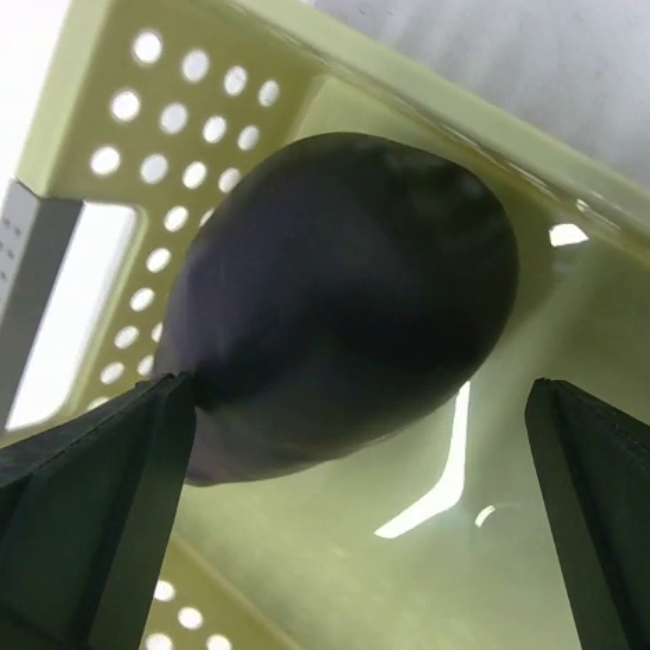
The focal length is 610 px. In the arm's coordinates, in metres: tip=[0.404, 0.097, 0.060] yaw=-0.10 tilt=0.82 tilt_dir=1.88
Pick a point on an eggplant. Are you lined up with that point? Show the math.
Eggplant: at (343, 291)
Going straight down, the gripper lands at: (361, 389)
Error right in the image ≈ 0.005 m (measured in the arm's xy plane; from this camera angle, the point appears left of the landing spot)
Error up in the image ≈ 0.026 m
Image right, in the arm's axes = (cos(yaw), sin(yaw)) = (cos(-0.10), sin(-0.10)) = (0.995, -0.100)
Image up, in the arm's axes = (-sin(yaw), cos(yaw)) = (0.100, 0.995)
Move = error right × image right + error up × image up = 0.005 × (0.995, -0.100) + 0.026 × (0.100, 0.995) = (0.008, 0.025) m
Target = tip + move = (0.404, 0.097) + (0.008, 0.025) = (0.412, 0.122) m
Length of the move = √(0.008² + 0.025²) = 0.026 m
Lined up (within 0.02 m)? 0.026 ≥ 0.02, so no
